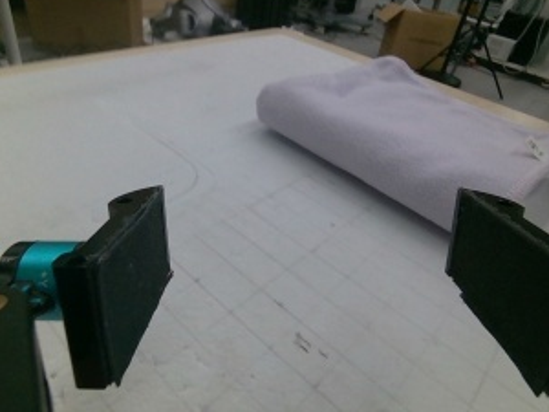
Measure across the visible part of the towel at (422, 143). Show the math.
Physical span ≈ 18.1 cm
Edge pixels: (277, 82), (532, 190)
Span in pixels = sqrt((532 - 277)^2 + (190 - 82)^2) = 277 px
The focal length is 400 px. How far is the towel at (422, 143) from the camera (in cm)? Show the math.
Distance from the camera = focal length * physical span / span in pixels = 400 * 18.1 / 277 = 26.1 cm
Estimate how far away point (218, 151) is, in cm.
28.7
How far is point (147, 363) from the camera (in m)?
0.152
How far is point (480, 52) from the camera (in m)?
2.902
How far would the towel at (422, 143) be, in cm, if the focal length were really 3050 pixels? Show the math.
Distance from the camera = focal length * physical span / span in pixels = 3050 * 18.1 / 277 = 199.3 cm
